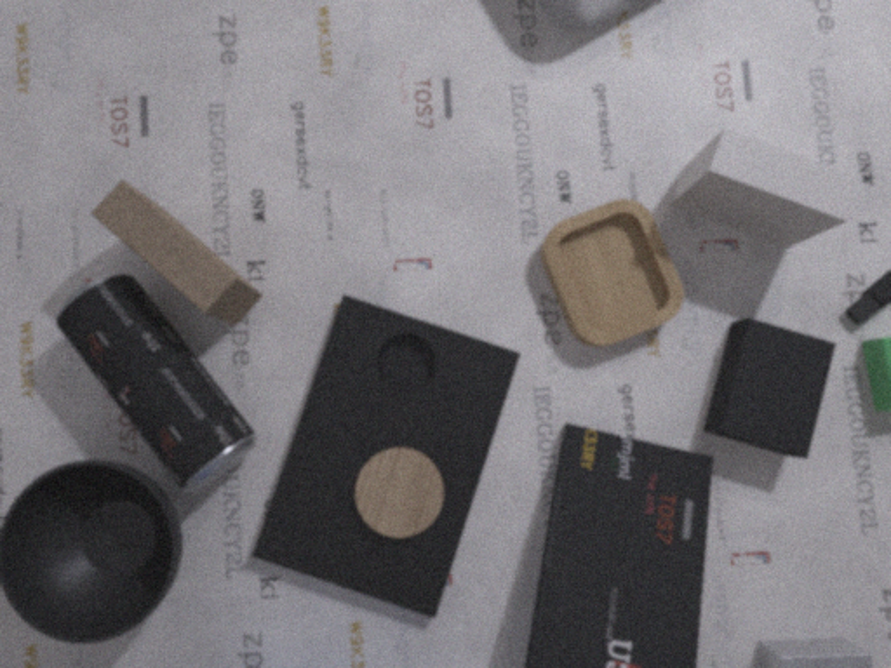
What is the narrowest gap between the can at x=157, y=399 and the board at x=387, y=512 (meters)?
0.020 metres
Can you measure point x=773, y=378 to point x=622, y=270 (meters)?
0.113 metres
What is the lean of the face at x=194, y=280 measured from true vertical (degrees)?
90 deg
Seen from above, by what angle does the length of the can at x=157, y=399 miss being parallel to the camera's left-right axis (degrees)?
51 deg
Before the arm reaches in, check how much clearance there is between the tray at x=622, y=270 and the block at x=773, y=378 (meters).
0.039 metres
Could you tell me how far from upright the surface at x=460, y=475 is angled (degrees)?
90 deg
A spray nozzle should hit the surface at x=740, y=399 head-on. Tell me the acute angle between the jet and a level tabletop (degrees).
89 deg
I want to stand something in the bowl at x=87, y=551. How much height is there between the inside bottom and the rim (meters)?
0.043 metres
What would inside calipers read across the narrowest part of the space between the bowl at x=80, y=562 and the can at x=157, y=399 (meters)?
0.008 metres
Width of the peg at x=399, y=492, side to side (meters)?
0.054 metres
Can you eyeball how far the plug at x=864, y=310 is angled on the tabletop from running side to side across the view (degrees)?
38 deg
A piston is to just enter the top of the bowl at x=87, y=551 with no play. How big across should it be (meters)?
0.097 metres
